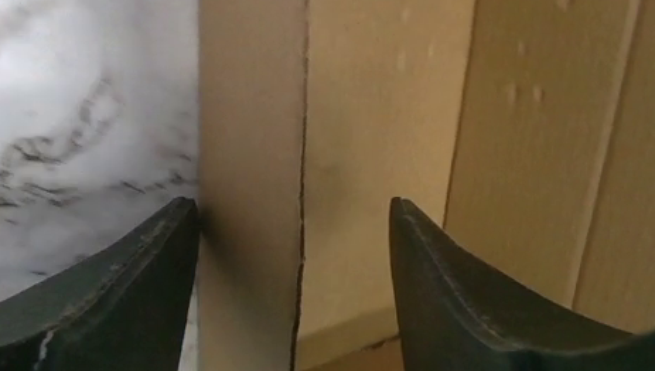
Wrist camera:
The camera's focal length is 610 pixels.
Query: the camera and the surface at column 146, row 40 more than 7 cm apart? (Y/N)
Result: Y
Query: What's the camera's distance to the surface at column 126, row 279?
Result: 9.5 cm
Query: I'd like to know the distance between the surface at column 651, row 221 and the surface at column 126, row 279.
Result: 12.1 cm
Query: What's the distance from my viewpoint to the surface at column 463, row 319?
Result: 7.9 cm
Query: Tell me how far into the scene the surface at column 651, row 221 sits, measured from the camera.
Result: 14.8 cm
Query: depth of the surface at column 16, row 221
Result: 13.0 cm
